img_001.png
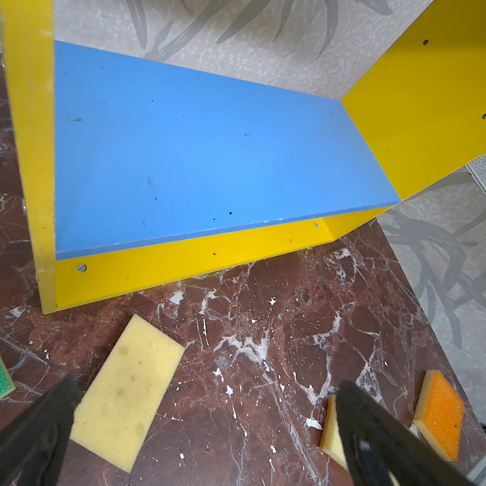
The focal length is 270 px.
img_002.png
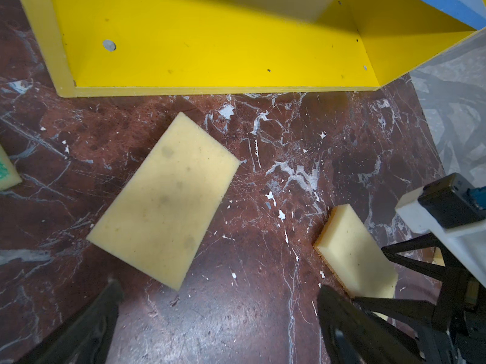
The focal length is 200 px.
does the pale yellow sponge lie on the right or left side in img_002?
right

